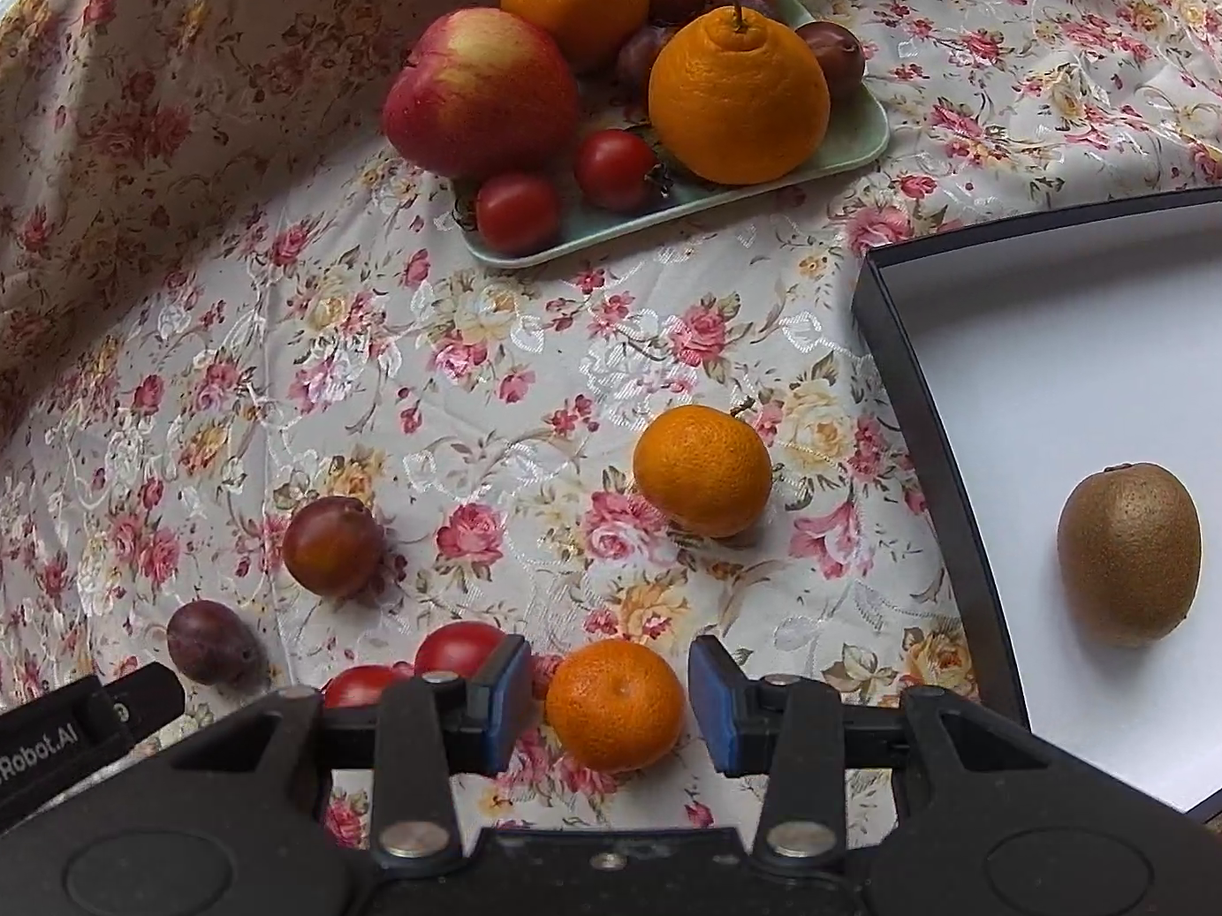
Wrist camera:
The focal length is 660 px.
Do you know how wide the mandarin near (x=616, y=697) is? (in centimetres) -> 3.9 centimetres
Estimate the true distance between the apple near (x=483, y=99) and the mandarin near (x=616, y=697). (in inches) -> 8.0 inches
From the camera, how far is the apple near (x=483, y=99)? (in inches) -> 7.9 inches
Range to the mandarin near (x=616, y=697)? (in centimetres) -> 18.2 centimetres
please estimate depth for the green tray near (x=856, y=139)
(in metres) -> 0.235 metres
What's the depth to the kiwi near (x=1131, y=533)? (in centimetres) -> 15.0 centimetres
